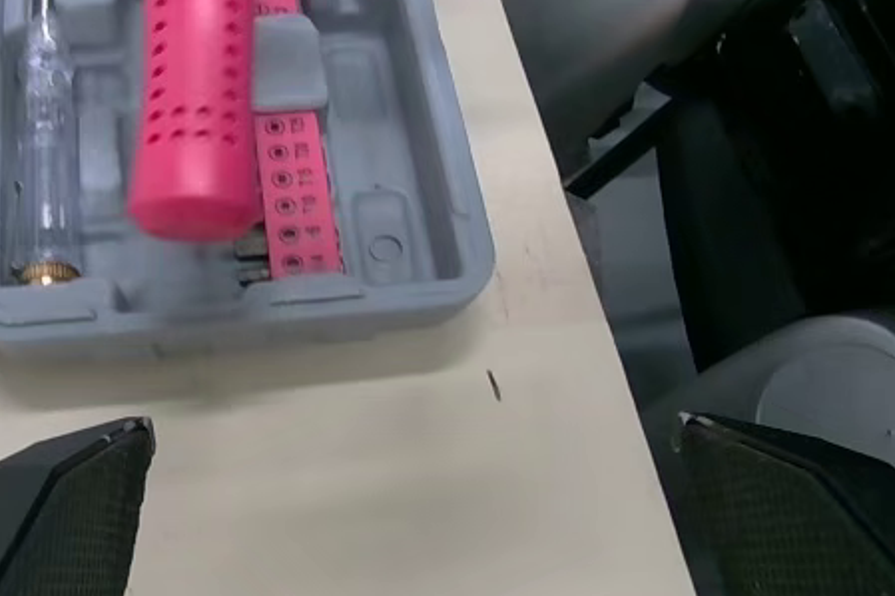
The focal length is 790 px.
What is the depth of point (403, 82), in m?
0.196
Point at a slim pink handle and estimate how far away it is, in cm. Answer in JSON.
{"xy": [192, 192], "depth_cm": 12.0}
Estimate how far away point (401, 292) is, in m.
0.163
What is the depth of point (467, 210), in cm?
17.7
